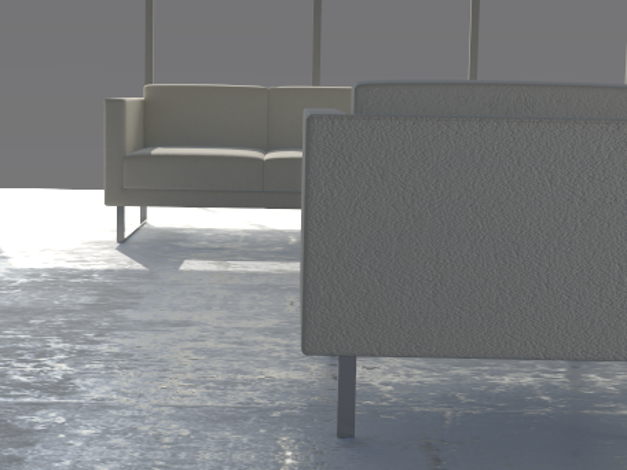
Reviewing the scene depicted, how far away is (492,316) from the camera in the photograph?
2.22 metres

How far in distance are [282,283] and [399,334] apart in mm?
1834

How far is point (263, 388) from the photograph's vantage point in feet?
8.58

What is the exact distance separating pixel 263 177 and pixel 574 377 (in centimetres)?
240

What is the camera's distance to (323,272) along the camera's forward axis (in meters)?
2.20

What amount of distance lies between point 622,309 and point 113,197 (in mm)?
3109

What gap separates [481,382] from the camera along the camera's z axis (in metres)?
2.71

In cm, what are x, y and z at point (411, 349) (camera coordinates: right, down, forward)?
(18, 21, 222)

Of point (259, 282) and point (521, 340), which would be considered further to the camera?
point (259, 282)

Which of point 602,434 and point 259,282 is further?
point 259,282

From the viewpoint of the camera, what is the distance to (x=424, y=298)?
2.21m

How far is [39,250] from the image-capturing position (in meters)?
4.71

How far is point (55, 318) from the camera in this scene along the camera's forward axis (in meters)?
3.35

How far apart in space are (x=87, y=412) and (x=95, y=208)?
4.14 m

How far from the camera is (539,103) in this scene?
7.34 ft

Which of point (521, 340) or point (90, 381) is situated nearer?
point (521, 340)

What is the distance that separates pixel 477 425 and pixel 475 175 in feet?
1.66

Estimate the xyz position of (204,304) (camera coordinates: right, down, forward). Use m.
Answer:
(-0.33, 0.21, 3.62)

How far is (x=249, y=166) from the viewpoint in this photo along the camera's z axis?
4.97m

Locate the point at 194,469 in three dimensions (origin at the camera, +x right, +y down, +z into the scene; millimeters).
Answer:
(-200, 394, 2047)

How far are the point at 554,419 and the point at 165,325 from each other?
4.06 ft

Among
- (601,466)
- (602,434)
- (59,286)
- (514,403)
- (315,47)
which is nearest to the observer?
(601,466)

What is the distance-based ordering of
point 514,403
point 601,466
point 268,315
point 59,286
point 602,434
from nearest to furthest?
point 601,466
point 602,434
point 514,403
point 268,315
point 59,286
